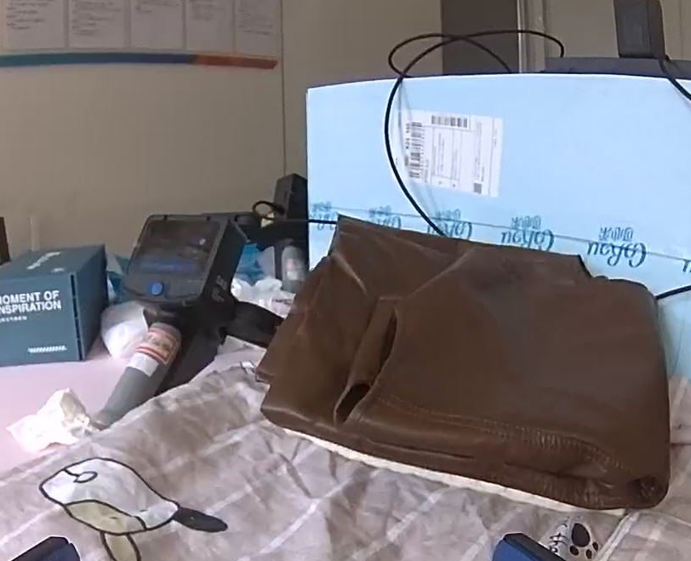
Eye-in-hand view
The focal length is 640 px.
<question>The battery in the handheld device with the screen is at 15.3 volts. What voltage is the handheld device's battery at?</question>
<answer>The handheld device's battery is at 15.3 volts.</answer>
<question>Give me the depth of the spot at pixel x=340, y=293. Measure in cm. Leave out the unit.</question>
<answer>43.3</answer>
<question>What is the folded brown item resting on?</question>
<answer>It is resting on a greyish plaid cloth with a cartoon design on it.</answer>
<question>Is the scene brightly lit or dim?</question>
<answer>Dim</answer>
<question>Which one is closer up, the spot at pixel x=254, y=345 or the spot at pixel x=94, y=488?</question>
<answer>spot at pixel x=94, y=488</answer>
<question>Need to know how much deeper the spot at pixel x=174, y=160 is than the tall pale-blue cardboard box located at x=522, y=177. Measure in cm. Leave out the unit.</question>
<answer>157.2</answer>
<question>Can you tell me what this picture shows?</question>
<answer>A folded brown leather-like garment lies on a patterned cloth in front of a large pale-blue box, with a dark handheld device with a screen and a smaller teal box to the left.</answer>
